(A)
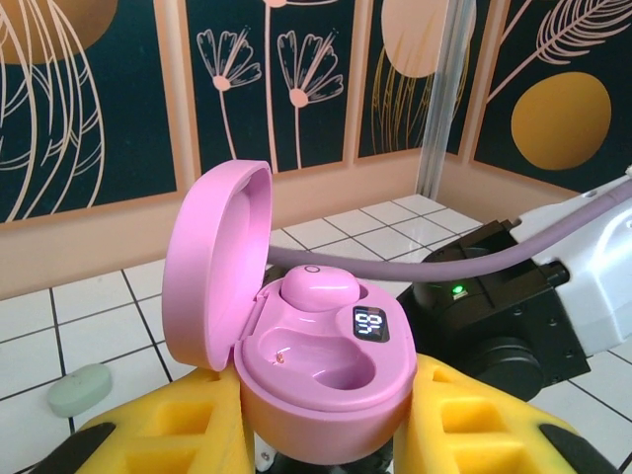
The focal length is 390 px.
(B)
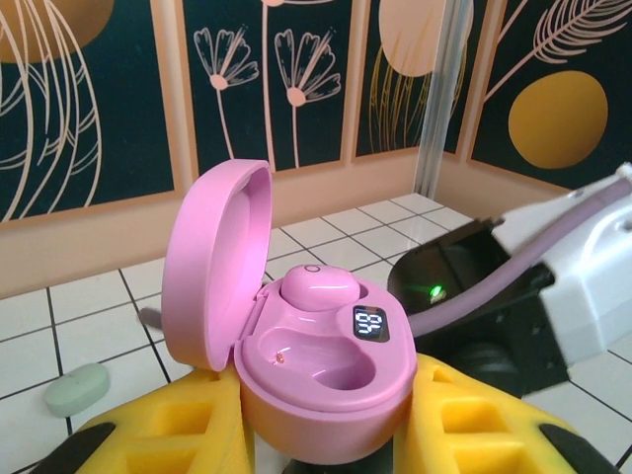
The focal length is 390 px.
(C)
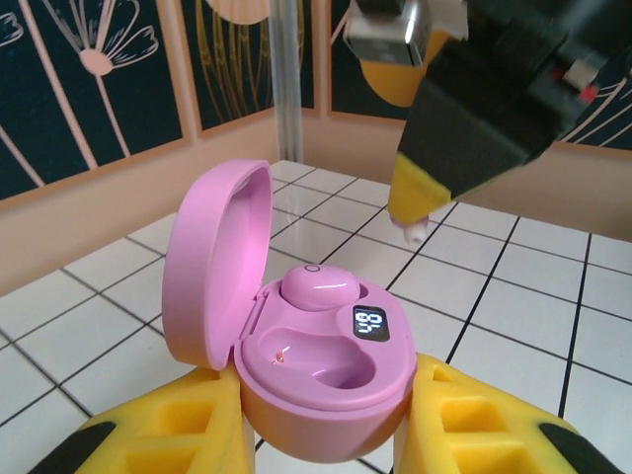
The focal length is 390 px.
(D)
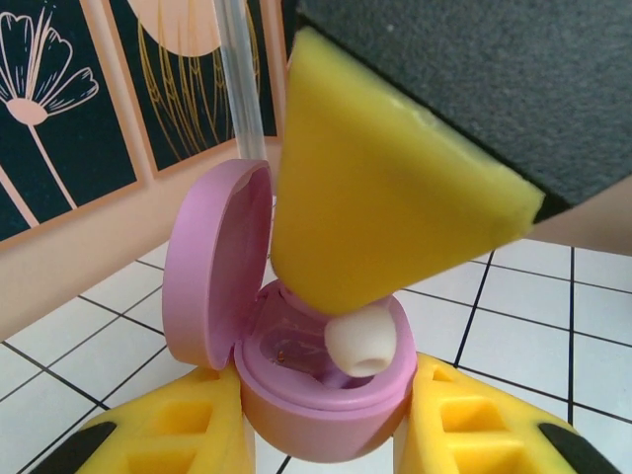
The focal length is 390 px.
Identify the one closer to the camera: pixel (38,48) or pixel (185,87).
pixel (38,48)

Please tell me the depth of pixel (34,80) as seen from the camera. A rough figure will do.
47 centimeters

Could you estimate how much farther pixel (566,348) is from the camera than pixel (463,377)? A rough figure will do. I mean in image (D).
32 centimeters

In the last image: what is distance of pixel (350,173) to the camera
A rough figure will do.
5 centimeters

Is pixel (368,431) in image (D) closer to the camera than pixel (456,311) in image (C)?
yes

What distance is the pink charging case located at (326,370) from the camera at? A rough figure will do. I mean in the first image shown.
8 centimeters

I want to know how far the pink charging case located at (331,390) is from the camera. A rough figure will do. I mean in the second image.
7 centimeters

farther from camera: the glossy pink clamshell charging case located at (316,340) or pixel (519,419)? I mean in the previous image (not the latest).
the glossy pink clamshell charging case located at (316,340)

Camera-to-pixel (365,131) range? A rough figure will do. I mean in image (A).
83 centimeters

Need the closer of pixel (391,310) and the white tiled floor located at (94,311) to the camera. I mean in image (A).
pixel (391,310)

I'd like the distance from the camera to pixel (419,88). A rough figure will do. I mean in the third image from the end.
88 centimeters

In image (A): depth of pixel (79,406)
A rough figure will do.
39 centimeters

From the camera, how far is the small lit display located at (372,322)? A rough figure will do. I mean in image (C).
9 centimeters

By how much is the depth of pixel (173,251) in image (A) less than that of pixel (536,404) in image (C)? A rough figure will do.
28 centimeters

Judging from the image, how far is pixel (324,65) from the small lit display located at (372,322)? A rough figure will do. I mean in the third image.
78 centimeters

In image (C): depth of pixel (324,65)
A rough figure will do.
78 centimeters

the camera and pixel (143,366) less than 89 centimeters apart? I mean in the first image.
yes

